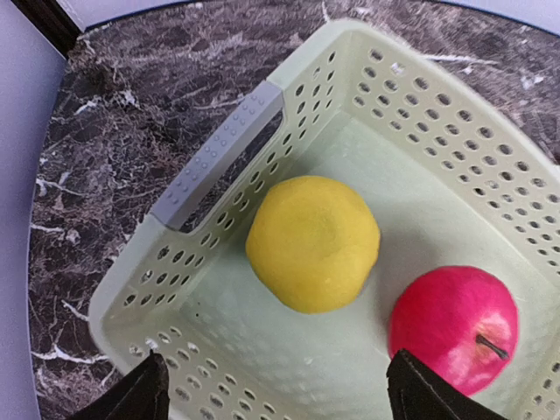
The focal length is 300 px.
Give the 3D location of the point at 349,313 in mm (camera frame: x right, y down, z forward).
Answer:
(50, 66, 182)

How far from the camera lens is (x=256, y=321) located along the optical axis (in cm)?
18.5

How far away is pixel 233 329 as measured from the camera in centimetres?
18.4

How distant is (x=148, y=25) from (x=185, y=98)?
0.119 meters

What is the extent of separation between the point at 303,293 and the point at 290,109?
92 millimetres

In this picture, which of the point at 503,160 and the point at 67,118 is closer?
the point at 503,160

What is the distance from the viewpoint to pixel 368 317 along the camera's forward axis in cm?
18.0

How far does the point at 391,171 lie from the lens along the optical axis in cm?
19.9

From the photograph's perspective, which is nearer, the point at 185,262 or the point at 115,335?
the point at 115,335

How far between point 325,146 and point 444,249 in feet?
0.366

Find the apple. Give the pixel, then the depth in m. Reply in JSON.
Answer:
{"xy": [451, 328], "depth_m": 0.117}

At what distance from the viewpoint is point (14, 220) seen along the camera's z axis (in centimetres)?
23.1

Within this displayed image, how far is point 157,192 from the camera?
0.691 feet

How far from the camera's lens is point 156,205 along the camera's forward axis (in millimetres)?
124

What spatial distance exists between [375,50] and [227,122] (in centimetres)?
9.5

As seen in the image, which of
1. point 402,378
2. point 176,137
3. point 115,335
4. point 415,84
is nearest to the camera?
point 402,378

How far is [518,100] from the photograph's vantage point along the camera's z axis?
0.207 meters

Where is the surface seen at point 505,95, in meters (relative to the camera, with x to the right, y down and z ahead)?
(0.219, -0.109, 0.209)
